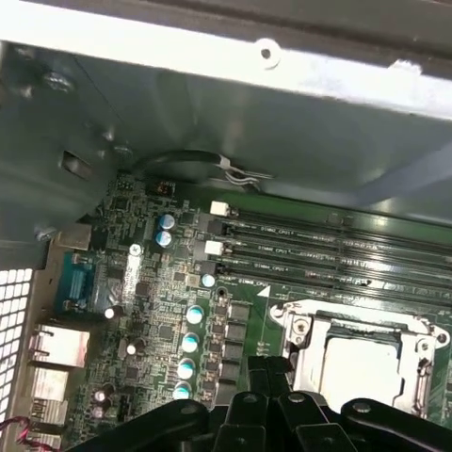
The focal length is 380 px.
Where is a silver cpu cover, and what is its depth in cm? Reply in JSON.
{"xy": [348, 352], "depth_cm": 19.8}
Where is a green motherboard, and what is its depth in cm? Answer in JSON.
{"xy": [210, 273], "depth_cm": 18.7}
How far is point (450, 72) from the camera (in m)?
0.061
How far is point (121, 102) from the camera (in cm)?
10.9
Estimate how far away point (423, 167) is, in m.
0.131
